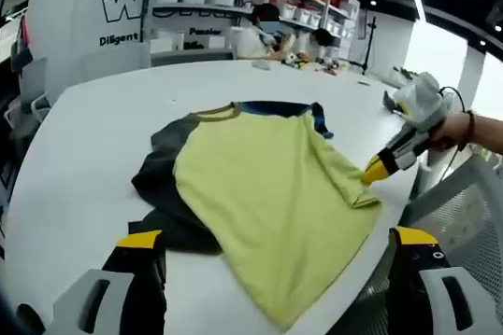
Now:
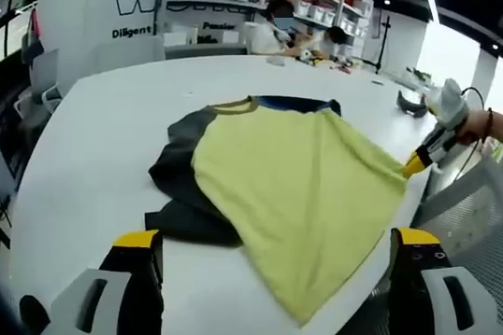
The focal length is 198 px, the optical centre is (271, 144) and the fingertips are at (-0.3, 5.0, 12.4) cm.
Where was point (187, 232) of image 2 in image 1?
[169, 241]
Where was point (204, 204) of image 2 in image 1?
[185, 214]
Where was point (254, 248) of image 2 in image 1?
[234, 256]
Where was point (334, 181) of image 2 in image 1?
[315, 186]
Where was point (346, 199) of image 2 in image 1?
[327, 204]
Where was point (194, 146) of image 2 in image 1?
[176, 154]
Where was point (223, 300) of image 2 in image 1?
[205, 306]
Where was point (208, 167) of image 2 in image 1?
[189, 175]
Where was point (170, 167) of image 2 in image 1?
[151, 176]
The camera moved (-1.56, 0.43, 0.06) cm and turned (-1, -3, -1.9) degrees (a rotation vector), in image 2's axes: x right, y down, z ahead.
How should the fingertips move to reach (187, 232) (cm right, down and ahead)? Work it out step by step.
Same point in image 1: (169, 241)
Lens distortion: too large to triangulate
Depth by eye ≈ 18.2 cm
Right of the camera ≈ -9.0 cm
Down from the camera ≈ 9.4 cm
From the fingertips = (right, down, depth) − fingertips = (-9.0, 9.4, 18.2) − (-0.3, 5.0, 12.4) = (-8.7, 4.4, 5.8) cm
Between the fingers? no
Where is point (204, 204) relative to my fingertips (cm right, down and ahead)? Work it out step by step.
Same point in image 1: (185, 214)
Lens distortion: too large to triangulate
Depth by eye ≈ 21.7 cm
Right of the camera ≈ -8.0 cm
Down from the camera ≈ 7.2 cm
From the fingertips = (right, down, depth) − fingertips = (-8.0, 7.2, 21.7) − (-0.3, 5.0, 12.4) = (-7.7, 2.2, 9.3) cm
Between the fingers? no
